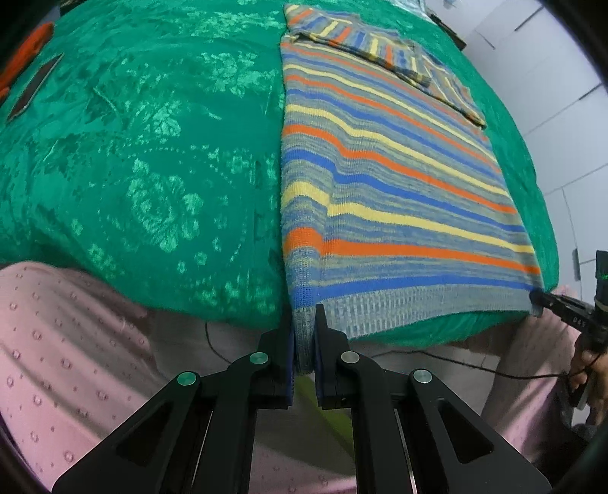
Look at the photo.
Input: How far does the green blanket @ x=152, y=152 lie from the point of view of this shot? No need to be exact.
Output: 13 cm.
Input: What's the camera's distance to the striped sweater @ x=380, y=182? No need to be exact.
Output: 18 cm.
Input: Measured from the camera, is the point at x=160, y=126 farther than the point at x=414, y=72? True or false?
Output: False.
